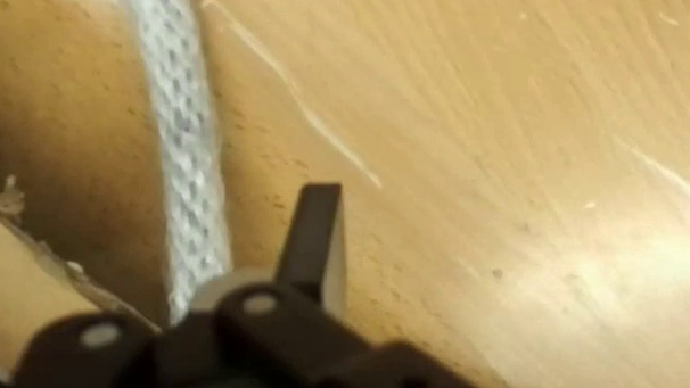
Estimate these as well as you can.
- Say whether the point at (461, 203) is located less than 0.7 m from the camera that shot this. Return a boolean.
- true
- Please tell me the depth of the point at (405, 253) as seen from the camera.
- approximately 0.278 m
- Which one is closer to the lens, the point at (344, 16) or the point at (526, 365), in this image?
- the point at (344, 16)
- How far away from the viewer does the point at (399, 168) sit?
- approximately 0.265 m
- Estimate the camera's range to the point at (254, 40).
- approximately 0.258 m
